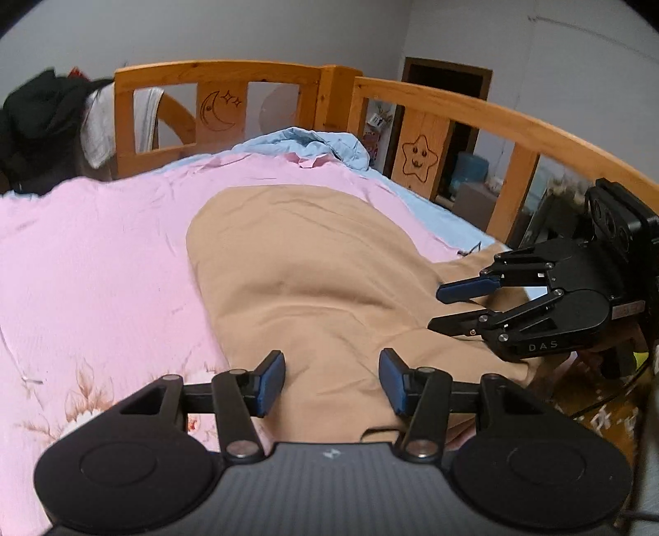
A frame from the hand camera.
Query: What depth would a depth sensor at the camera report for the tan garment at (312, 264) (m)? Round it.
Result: 0.21 m
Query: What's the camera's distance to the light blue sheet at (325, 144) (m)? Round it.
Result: 0.66 m
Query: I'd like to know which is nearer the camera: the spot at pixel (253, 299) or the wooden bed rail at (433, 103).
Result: the spot at pixel (253, 299)
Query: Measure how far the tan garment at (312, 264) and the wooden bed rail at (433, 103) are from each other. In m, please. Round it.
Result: 0.52 m
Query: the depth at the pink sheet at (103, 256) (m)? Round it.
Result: 0.29 m
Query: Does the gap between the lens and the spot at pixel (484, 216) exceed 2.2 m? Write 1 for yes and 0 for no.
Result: 0
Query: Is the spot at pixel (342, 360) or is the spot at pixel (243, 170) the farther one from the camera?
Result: the spot at pixel (243, 170)
